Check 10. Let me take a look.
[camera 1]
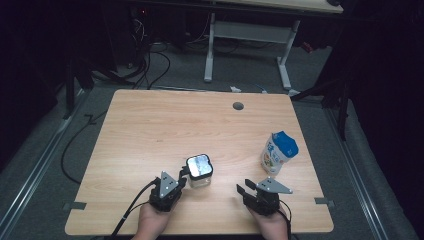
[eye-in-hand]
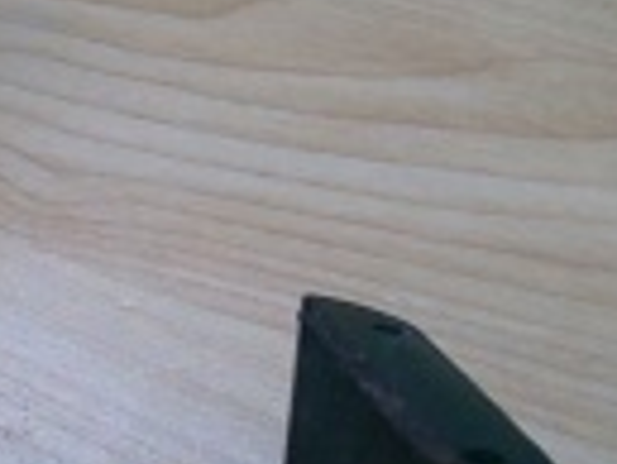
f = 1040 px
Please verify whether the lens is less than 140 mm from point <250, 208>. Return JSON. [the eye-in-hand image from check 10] {"estimate": false}
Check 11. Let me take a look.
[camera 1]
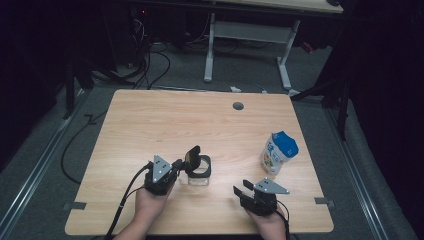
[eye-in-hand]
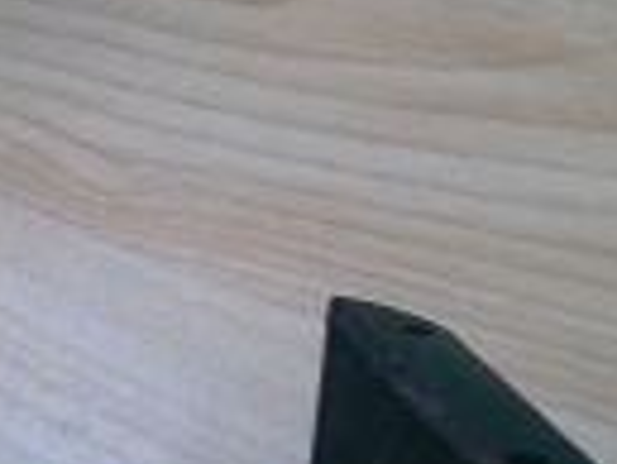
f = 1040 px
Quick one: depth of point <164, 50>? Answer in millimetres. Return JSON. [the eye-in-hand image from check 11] {"estimate_mm": 208}
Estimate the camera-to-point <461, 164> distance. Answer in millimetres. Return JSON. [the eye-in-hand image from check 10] {"estimate_mm": 193}
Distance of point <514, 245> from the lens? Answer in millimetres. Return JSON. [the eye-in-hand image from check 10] {"estimate_mm": 179}
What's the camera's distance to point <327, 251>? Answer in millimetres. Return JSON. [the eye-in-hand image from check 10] {"estimate_mm": 176}
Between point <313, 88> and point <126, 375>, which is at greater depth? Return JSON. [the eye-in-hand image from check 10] {"estimate": "point <313, 88>"}
